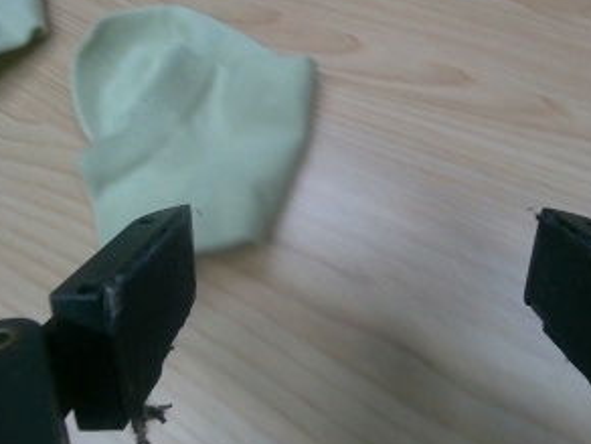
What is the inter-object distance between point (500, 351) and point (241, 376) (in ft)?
0.27

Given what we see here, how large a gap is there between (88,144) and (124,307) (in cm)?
13.9

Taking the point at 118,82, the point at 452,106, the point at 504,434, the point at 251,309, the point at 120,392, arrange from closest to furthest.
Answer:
the point at 120,392
the point at 504,434
the point at 251,309
the point at 452,106
the point at 118,82

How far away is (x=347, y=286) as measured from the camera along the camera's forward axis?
0.488ft

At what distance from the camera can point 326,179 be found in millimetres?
166

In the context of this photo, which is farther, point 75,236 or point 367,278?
point 75,236

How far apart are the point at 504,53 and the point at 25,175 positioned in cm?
20.6

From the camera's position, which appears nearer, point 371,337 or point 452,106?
point 371,337

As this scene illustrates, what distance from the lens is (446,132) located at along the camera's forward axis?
0.17m

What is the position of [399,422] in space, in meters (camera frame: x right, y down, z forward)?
(0.031, 0.060, 0.131)

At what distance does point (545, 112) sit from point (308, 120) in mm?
93

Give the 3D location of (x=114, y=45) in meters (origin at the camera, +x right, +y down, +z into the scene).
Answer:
(-0.084, -0.082, 0.207)

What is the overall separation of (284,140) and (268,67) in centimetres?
3.9

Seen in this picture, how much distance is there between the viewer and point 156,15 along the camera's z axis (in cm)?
21.1

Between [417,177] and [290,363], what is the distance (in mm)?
80

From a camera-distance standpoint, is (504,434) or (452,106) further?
(452,106)

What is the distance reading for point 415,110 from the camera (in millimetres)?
173

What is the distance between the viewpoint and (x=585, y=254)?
0.08m

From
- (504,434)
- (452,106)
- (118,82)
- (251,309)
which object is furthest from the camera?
(118,82)

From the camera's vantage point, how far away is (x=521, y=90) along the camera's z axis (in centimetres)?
17.1

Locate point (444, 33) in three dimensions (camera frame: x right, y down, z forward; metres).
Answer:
(0.065, -0.082, 0.187)

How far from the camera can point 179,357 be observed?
14.7 centimetres

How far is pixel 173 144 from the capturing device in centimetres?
18.1
